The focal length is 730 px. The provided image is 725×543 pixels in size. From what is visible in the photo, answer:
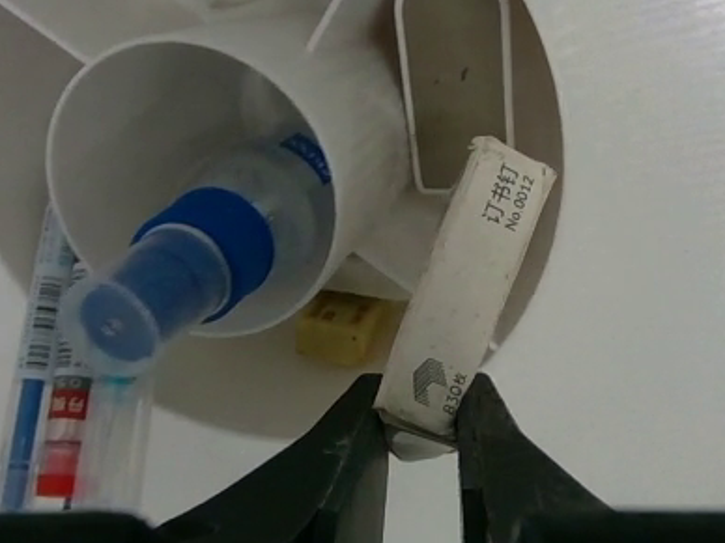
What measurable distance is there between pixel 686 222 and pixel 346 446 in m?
0.179

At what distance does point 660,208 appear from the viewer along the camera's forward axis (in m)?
0.234

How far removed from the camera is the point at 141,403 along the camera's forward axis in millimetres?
186

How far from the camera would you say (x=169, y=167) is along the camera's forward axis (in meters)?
0.163

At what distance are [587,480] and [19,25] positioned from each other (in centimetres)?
24.2

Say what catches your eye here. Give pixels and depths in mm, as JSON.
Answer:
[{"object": "small white box", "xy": [473, 267], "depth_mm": 126}]

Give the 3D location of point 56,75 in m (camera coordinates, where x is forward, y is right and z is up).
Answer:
(0.199, -0.078, 0.050)

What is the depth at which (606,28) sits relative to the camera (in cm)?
21.9

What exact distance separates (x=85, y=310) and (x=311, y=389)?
0.098 m

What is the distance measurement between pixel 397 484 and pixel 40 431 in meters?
0.166

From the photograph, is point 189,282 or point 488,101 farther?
point 488,101

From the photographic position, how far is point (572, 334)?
260mm

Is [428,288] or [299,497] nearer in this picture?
[299,497]

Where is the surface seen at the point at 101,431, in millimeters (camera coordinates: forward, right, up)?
(180, -62, -38)

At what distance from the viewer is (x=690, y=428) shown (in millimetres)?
261

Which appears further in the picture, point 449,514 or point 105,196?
point 449,514

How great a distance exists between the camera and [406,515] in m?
0.314

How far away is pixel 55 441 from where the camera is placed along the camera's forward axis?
0.180 m
